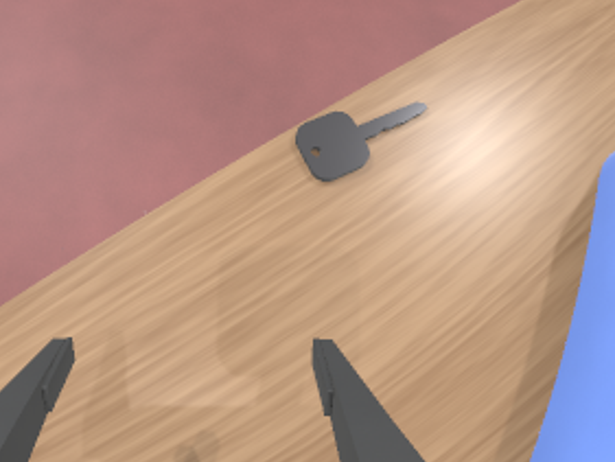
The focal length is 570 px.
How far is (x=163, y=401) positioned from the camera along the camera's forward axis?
187 millimetres

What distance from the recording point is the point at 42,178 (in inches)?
7.94

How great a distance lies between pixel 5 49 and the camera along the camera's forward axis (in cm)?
21.3

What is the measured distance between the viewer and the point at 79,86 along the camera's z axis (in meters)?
0.213

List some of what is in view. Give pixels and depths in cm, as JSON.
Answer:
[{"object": "key", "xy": [344, 141], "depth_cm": 21.6}]

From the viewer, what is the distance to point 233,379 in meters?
0.192

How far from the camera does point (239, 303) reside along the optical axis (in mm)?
199

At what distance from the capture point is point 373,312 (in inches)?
8.05

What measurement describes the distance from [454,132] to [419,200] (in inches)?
1.36

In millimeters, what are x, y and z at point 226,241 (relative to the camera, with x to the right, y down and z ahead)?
(-29, 4, 204)

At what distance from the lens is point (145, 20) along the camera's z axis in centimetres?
22.4

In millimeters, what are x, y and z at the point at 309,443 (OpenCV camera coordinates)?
(2, 74, 190)
